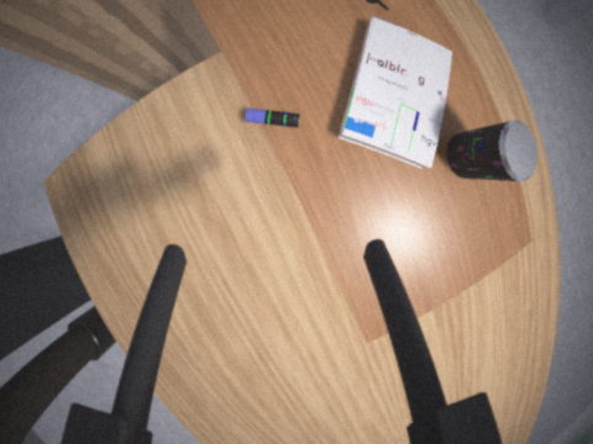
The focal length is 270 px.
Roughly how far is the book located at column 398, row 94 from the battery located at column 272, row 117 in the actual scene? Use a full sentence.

Taking depth into account, the book located at column 398, row 94 and the battery located at column 272, row 117 are 0.159 m apart.

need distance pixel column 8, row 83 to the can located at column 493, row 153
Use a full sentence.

The estimated distance from the can located at column 493, row 153 to pixel column 8, row 83 is 2.479 m.

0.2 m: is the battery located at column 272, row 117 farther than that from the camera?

yes

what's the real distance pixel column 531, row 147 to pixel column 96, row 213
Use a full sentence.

The distance from pixel column 531, row 147 to pixel column 96, row 213 is 0.589 m.

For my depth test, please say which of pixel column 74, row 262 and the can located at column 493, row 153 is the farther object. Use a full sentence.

Out of pixel column 74, row 262 and the can located at column 493, row 153, the one further from the camera is pixel column 74, row 262.

